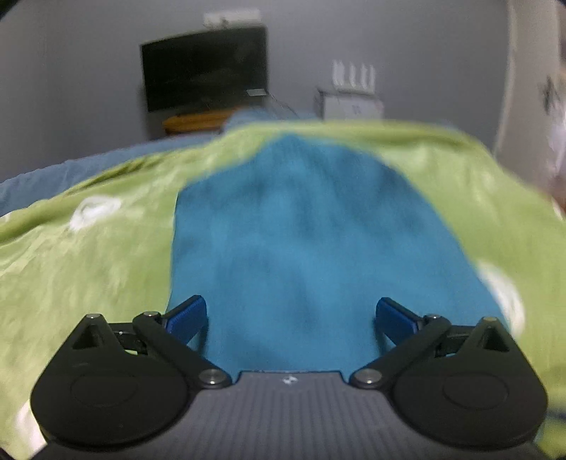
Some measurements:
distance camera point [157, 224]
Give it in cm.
About 33.7 centimetres
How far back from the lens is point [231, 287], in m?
About 0.163 metres
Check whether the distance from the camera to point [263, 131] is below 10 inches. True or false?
False
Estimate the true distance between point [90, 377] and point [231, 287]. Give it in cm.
About 11.6 centimetres
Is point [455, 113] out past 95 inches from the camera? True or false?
False
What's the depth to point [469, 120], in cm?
About 167.8 centimetres
